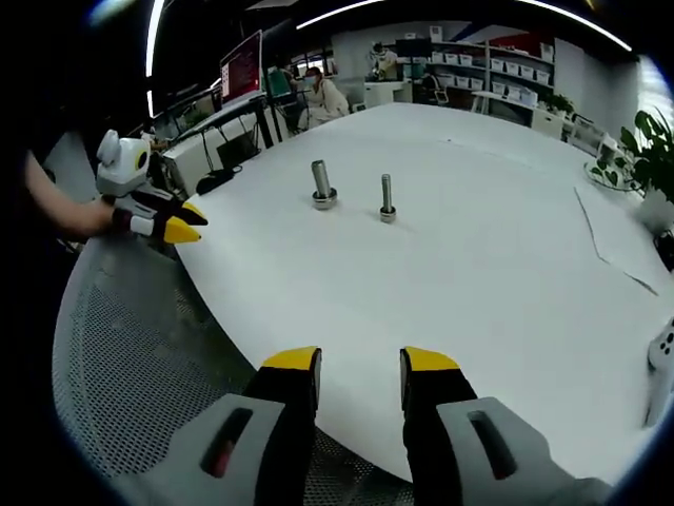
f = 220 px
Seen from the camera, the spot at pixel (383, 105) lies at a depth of 92.6 cm.
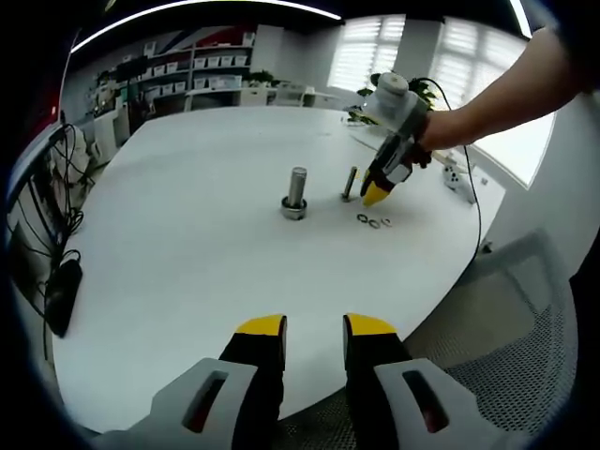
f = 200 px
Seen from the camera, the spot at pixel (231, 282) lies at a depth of 18.4 cm.
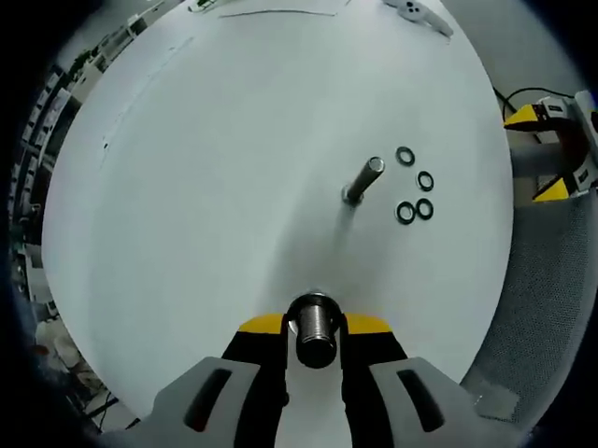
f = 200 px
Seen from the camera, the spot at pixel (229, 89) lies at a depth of 16.3 cm.
